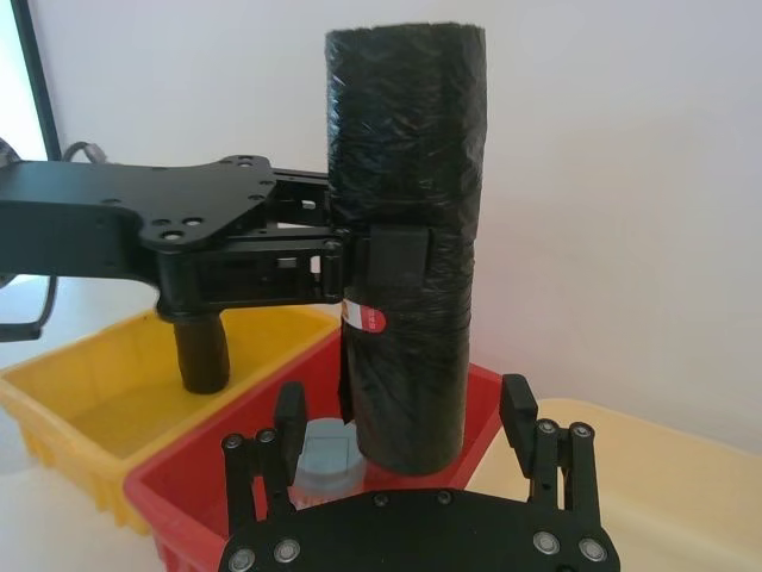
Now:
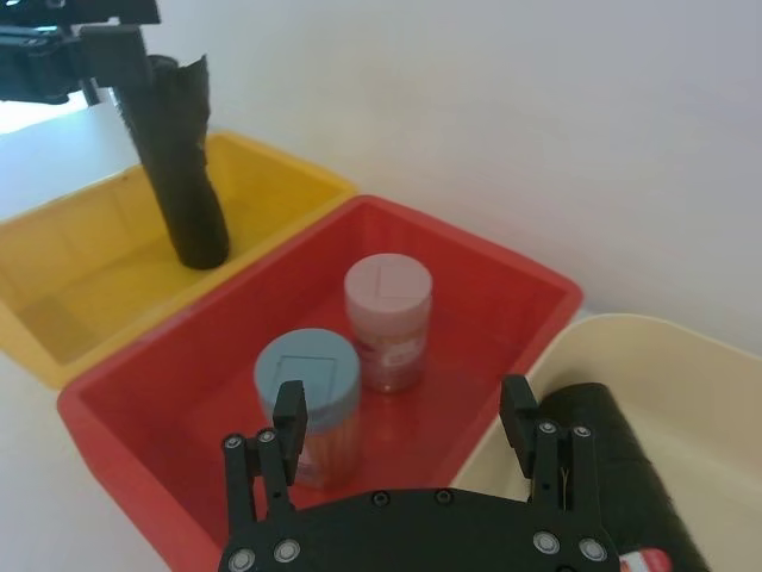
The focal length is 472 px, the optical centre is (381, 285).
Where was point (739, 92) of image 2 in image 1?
[597, 247]
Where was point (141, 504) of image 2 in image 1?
[207, 554]
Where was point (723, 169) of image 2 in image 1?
[600, 296]
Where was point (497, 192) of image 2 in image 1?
hidden
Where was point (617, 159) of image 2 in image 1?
[531, 292]
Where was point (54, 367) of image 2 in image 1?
[114, 461]
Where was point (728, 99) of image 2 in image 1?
[592, 251]
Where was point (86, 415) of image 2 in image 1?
[148, 494]
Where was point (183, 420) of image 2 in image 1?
[205, 516]
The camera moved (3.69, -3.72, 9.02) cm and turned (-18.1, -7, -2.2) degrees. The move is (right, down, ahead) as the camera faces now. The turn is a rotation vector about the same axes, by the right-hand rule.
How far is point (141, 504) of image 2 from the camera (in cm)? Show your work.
In image 1: (207, 554)
Lens distortion: small
With the camera's turn undone = (207, 554) rotated by (18.1, 7, 2.2) degrees = (279, 371)
Disparity in x = 279 - 141 = 138 px
Pixels from centre = 279 - 381 = -102 px
Depth = (focal length * move right - pixels from centre * move ahead) / disparity = (472 * 3.69 - (-102) * 9.02) / 138 = (1741.68 - (-920.04)) / 138 = 2661.72 / 138 = 19.3 cm
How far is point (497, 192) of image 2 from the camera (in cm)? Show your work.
In image 1: hidden, so can't triangulate
Depth by eye ≈ 38.9 cm
